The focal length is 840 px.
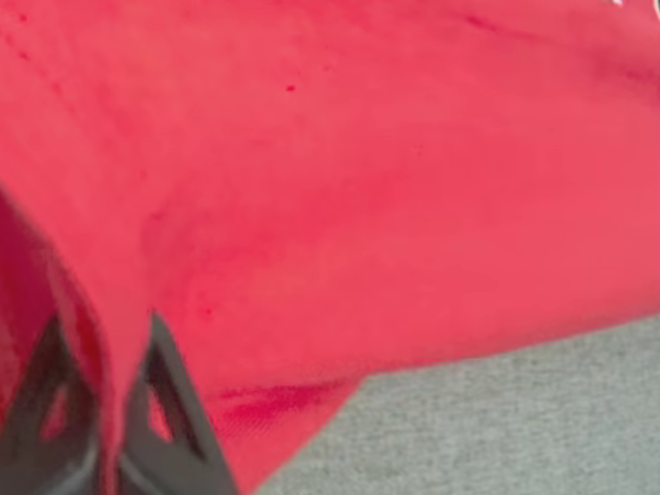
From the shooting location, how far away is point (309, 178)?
149 millimetres

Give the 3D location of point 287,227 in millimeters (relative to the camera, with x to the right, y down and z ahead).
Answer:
(-7, -3, 146)

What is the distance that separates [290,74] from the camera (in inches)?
5.91

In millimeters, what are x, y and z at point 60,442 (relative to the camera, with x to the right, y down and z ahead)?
(-25, 19, 77)

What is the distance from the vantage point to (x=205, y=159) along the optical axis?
0.127 m

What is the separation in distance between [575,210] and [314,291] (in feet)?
0.279

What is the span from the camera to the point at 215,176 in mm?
130

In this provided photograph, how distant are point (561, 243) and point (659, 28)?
7.7 cm

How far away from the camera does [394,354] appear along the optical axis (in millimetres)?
163

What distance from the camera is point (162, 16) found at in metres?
0.132

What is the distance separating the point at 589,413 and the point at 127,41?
150mm

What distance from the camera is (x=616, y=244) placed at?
0.721 feet

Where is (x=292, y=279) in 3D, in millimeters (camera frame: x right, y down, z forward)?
(-6, 5, 147)

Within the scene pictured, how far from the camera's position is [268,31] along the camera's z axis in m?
0.150

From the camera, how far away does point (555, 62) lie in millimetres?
217

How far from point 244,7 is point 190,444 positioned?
3.47 inches
